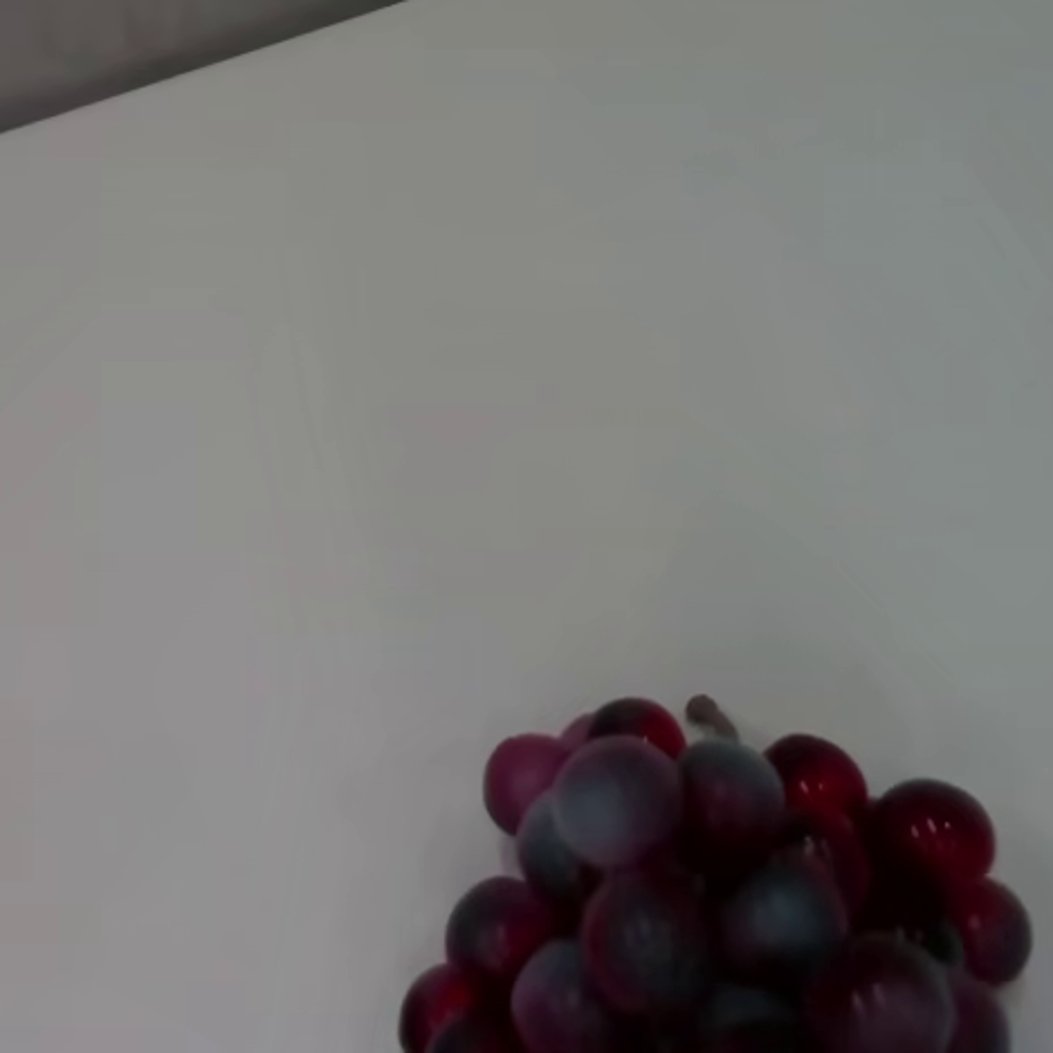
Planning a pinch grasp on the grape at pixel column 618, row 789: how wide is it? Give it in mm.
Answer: 17 mm
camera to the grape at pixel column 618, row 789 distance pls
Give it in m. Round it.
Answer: 0.19 m
